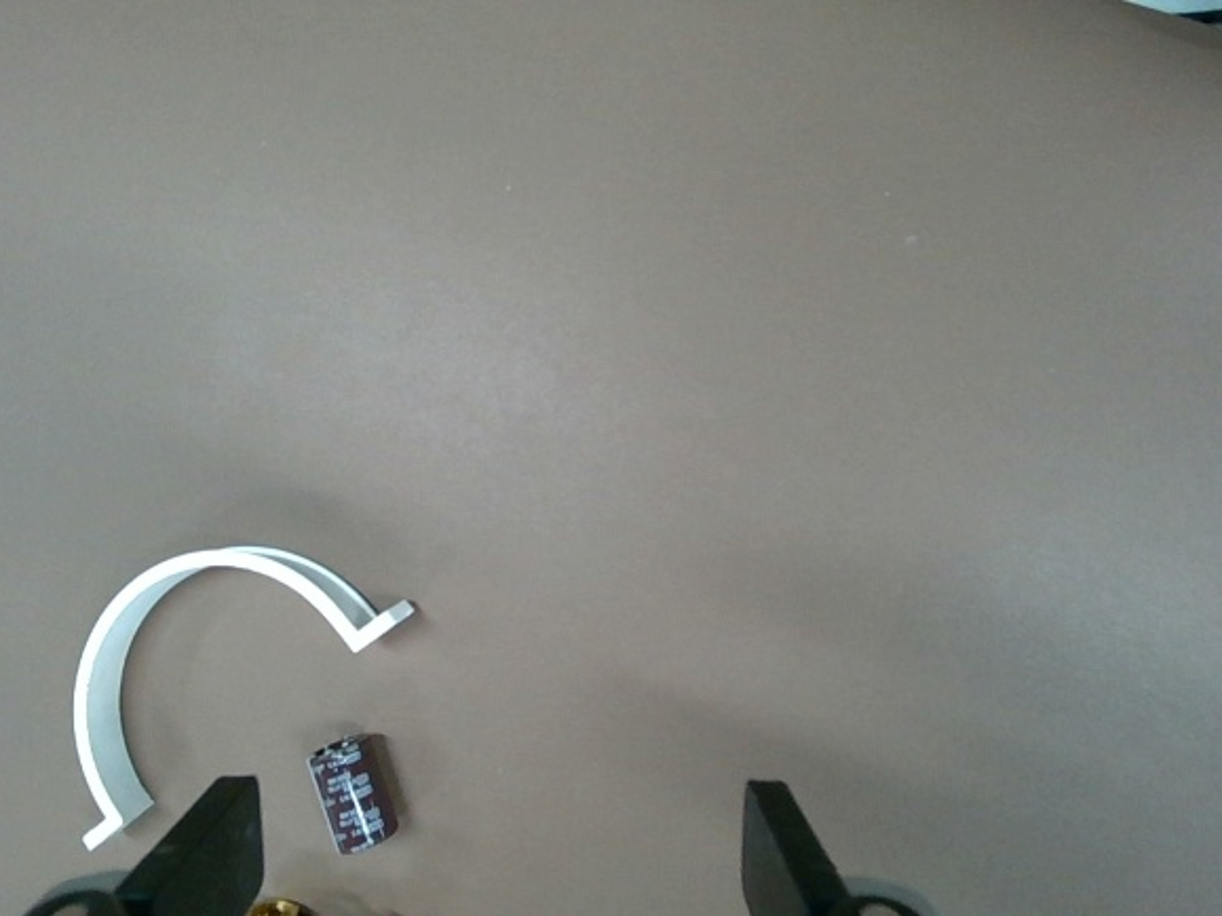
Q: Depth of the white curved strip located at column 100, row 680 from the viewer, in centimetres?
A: 40
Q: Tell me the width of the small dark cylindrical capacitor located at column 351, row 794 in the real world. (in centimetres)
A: 3
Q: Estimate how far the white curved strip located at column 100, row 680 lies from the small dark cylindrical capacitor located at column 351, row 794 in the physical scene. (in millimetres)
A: 142
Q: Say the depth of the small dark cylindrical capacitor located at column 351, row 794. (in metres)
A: 0.37
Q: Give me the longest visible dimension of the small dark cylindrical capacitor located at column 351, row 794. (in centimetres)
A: 5
